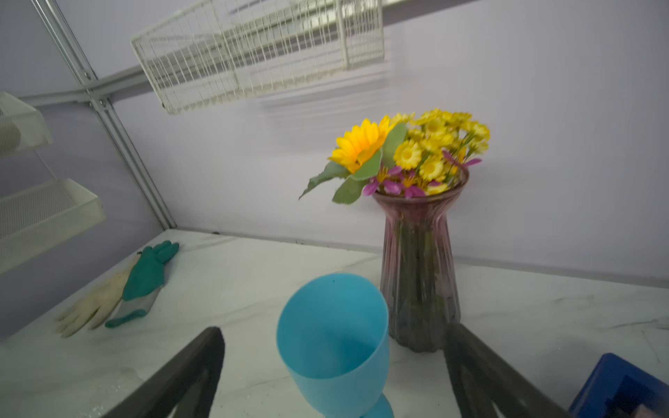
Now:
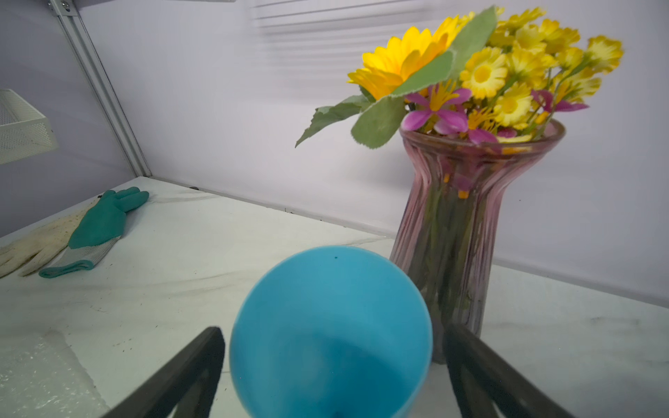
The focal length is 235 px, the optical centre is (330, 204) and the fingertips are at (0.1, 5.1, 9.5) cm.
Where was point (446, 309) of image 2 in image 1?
[425, 307]
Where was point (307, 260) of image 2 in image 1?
[313, 289]
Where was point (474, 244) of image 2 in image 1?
[434, 257]
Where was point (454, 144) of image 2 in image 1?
[398, 200]
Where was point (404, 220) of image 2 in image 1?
[384, 247]
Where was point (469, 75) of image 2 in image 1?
[399, 156]
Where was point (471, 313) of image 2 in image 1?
[444, 307]
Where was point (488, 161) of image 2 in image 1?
[424, 204]
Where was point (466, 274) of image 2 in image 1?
[433, 278]
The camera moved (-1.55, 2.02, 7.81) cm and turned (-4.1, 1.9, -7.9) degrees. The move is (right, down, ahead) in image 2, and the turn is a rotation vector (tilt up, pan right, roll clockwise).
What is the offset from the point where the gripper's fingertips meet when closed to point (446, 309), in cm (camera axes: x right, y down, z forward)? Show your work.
Same point in image 1: (425, 307)
Lens distortion: small
Corrected for the turn = (425, 307) rotated by (4.1, -1.9, 7.9) degrees = (400, 297)
Shift in x = 400 - 446 = -46 px
Pixels from centre = 400 - 330 = 70 px
Depth = (focal length × move right - pixels from centre × move ahead) / shift = (235 × (-1.55) - 70 × 7.81) / (-46) = (-364.25 - 546.7) / (-46) = -910.95 / (-46) = 19.8 cm
Right of the camera ≈ 9.9 cm
Down from the camera ≈ 8.3 cm
Offset = (right, down, depth) - fingertips = (9.9, 8.3, 19.8) - (0.1, 5.1, 9.5) = (9.8, 3.2, 10.3) cm
Is that point where the fingertips would close? no
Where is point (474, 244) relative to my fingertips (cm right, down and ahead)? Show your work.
Same point in image 1: (434, 257)
Lens distortion: small
Corrected for the turn = (434, 257) rotated by (4.1, -1.9, 7.9) degrees = (416, 252)
Shift in x = 416 - 474 = -58 px
Pixels from centre = 416 - 330 = 86 px
Depth = (focal length × move right - pixels from centre × move ahead) / shift = (235 × (-1.55) - 86 × 7.81) / (-58) = (-364.25 - 671.66) / (-58) = -1035.91 / (-58) = 17.9 cm
Right of the camera ≈ 11.0 cm
Down from the camera ≈ 2.9 cm
Offset = (right, down, depth) - fingertips = (11.0, 2.9, 17.9) - (0.1, 5.1, 9.5) = (10.9, -2.2, 8.4) cm
Is that point where the fingertips would close? no
